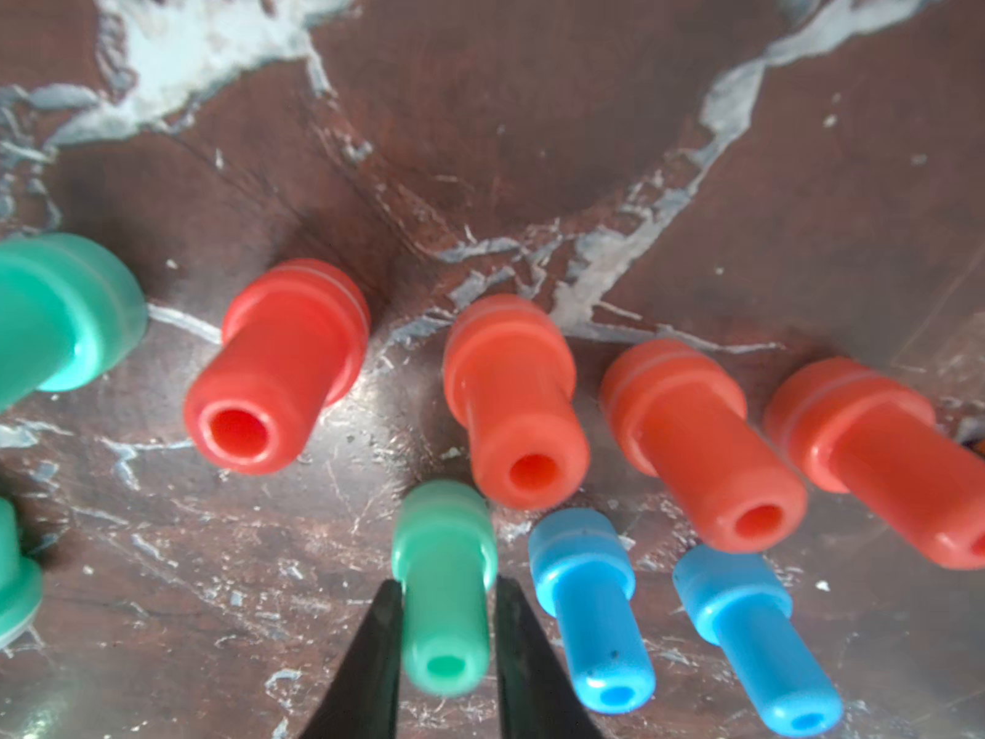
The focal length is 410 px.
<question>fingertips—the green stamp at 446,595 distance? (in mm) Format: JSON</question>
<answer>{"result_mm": 10}</answer>
